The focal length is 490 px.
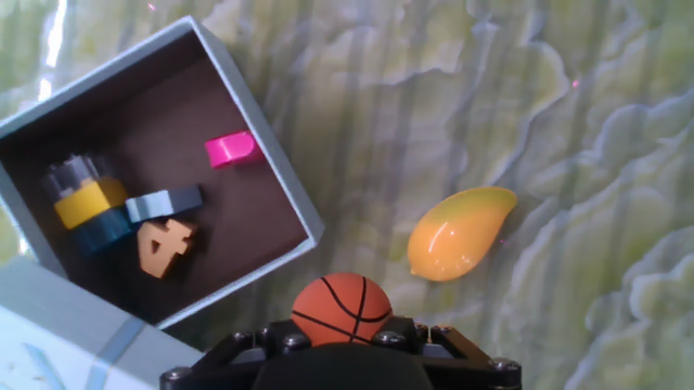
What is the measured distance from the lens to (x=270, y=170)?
1.130 feet

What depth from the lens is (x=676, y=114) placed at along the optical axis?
342 millimetres

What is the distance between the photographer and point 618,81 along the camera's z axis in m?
0.341

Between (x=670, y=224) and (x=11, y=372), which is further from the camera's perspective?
(x=670, y=224)

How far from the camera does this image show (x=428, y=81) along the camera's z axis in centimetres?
34.1

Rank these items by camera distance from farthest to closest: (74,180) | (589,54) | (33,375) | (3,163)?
(589,54)
(74,180)
(3,163)
(33,375)

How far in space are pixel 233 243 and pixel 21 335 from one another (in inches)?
5.25

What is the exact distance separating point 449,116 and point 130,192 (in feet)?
0.755

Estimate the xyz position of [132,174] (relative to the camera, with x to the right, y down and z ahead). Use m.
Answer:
(-0.153, -0.011, 0.345)

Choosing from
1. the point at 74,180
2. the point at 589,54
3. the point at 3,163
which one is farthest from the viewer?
the point at 589,54

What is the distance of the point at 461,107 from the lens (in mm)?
342

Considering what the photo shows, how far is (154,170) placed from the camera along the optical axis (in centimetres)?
34.5

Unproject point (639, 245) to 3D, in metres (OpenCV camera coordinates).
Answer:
(0.204, 0.039, 0.348)

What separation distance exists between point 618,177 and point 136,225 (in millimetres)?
335

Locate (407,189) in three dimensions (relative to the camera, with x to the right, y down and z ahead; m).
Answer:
(0.040, -0.001, 0.346)

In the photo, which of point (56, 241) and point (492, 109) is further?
point (492, 109)

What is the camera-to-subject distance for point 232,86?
0.272 meters

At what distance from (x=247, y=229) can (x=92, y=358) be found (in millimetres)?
125

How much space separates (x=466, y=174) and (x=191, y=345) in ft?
0.762

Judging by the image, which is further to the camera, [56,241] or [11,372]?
[56,241]

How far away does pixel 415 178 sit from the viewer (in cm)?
34.6

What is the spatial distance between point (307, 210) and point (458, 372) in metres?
0.193

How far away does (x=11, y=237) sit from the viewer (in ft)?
1.150
